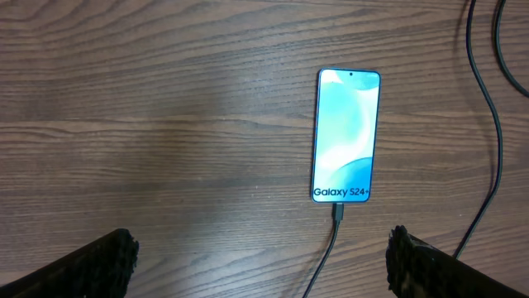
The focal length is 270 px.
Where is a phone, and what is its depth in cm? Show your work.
Pixel: (348, 86)
Opposite edges: (339, 202), (350, 69)
Span in pixels = sqrt((350 - 339)^2 + (202 - 69)^2) = 133 px
Physical span ≈ 15.7 cm
Distance = focal length * physical span / span in pixels = 270 * 15.7 / 133 = 31.9 cm
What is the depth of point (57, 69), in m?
0.268
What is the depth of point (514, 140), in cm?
36.3
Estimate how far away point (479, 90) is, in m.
0.344
